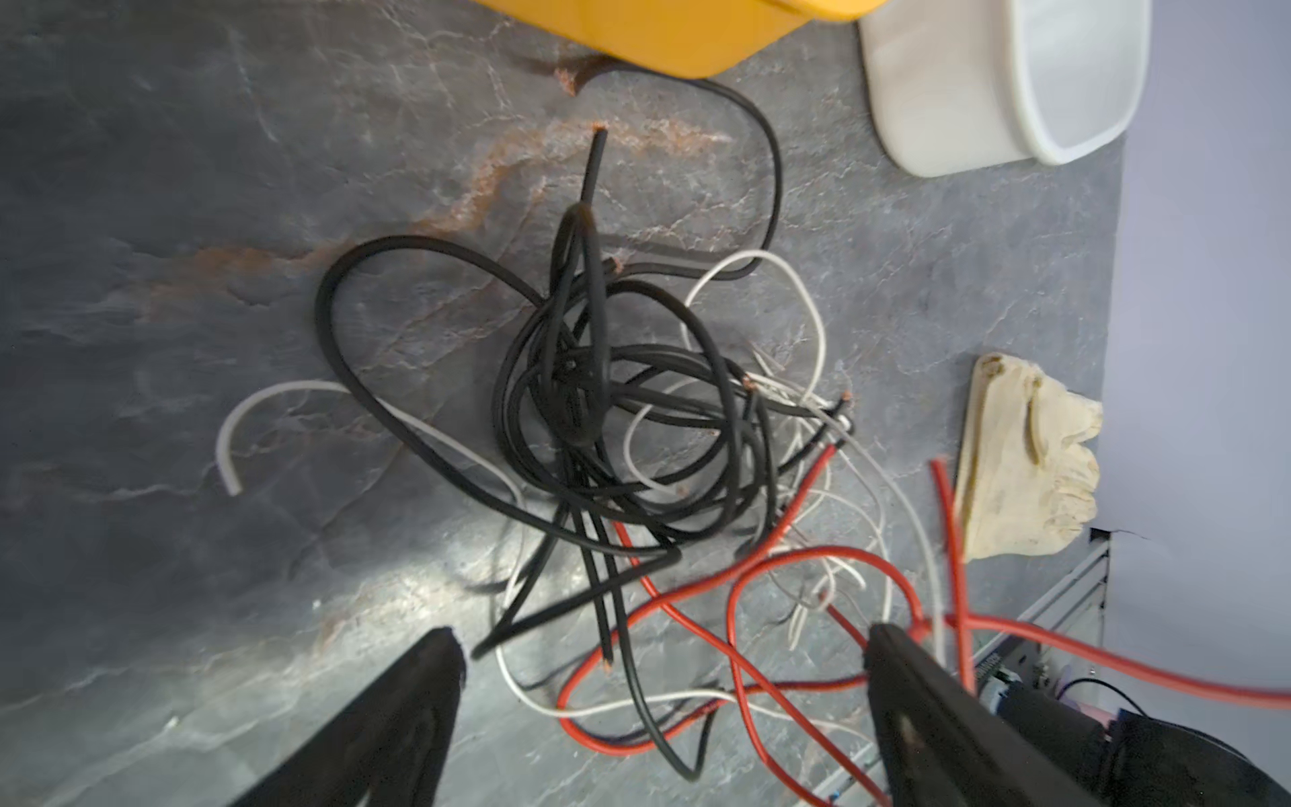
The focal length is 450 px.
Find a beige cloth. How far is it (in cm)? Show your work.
Position in the image: (1029, 472)
Endpoints: (1021, 554), (1037, 365)
Size in the image = √((1037 − 1021)² + (554 − 365)²) = 190 px
Actual size ≈ 14.0 cm
Depth = focal length × actual size / size in the image = 450 × 14.0 / 190 = 33.2 cm
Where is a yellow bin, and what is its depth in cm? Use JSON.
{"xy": [683, 37], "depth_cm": 12.6}
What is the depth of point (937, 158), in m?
0.212
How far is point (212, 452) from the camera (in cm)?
10.5
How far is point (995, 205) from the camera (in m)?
0.299
